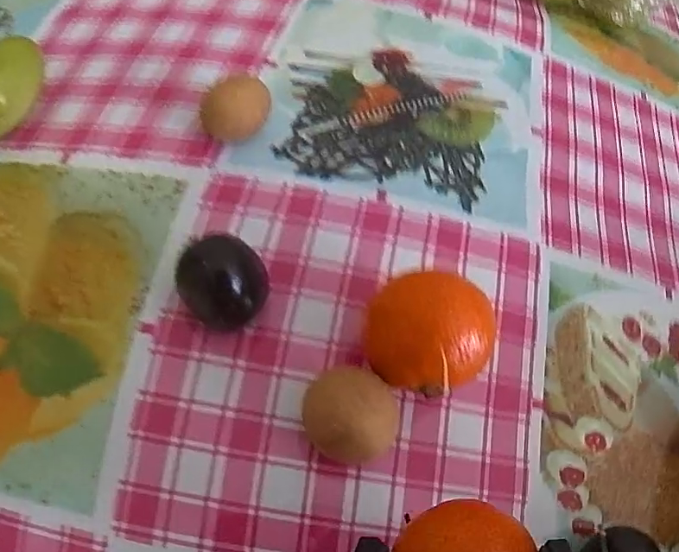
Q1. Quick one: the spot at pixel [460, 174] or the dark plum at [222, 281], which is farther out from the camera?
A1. The spot at pixel [460, 174]

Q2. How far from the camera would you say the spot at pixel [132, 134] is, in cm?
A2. Roughly 18.8cm

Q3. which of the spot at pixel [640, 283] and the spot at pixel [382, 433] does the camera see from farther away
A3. The spot at pixel [640, 283]

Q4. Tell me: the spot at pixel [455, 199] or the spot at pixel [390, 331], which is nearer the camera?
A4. The spot at pixel [390, 331]

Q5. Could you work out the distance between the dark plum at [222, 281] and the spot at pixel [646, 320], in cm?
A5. Roughly 15.2cm

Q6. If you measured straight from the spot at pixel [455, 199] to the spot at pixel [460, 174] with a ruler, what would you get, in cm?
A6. Roughly 1.3cm

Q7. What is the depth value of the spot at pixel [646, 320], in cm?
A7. Roughly 17.8cm

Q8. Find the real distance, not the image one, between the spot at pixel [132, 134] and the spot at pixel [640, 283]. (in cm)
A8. Roughly 20.4cm

